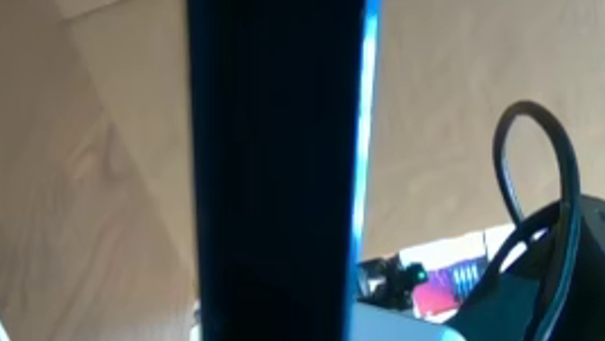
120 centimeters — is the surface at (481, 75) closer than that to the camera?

yes

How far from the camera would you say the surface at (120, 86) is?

That's 0.864 meters.

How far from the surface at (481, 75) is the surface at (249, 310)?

Estimated: 0.814 meters.

